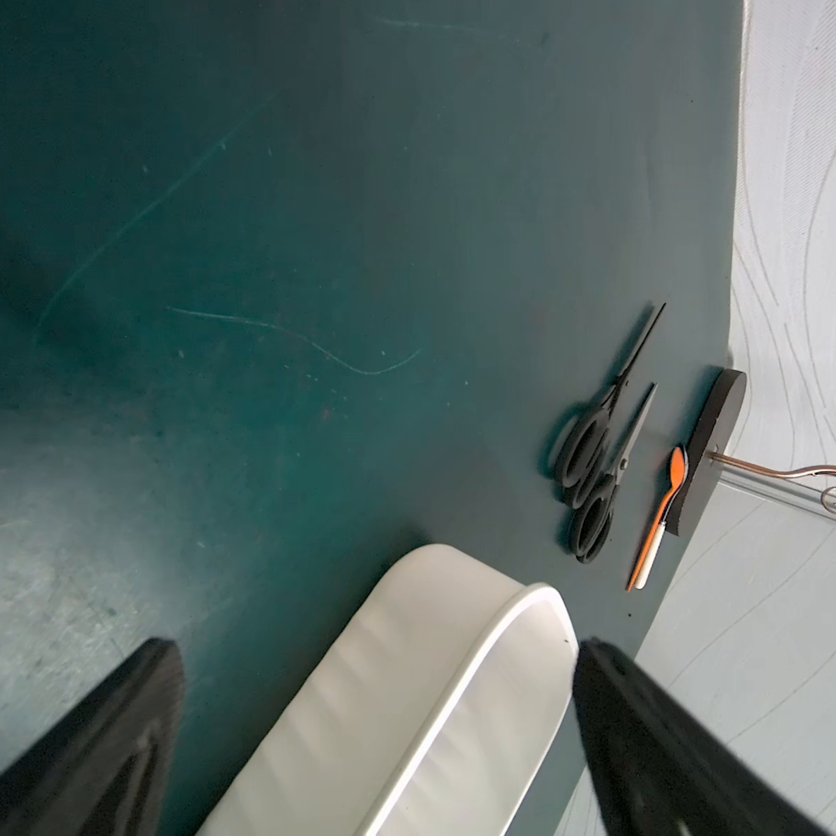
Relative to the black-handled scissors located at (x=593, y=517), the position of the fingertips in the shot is lower.
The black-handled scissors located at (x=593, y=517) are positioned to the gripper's right.
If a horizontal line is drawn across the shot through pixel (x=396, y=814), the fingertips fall above it.
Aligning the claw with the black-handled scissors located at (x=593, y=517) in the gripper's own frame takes 0.18 metres to the right and 0.17 metres down.
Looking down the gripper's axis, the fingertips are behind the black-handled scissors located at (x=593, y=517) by 0.26 metres.
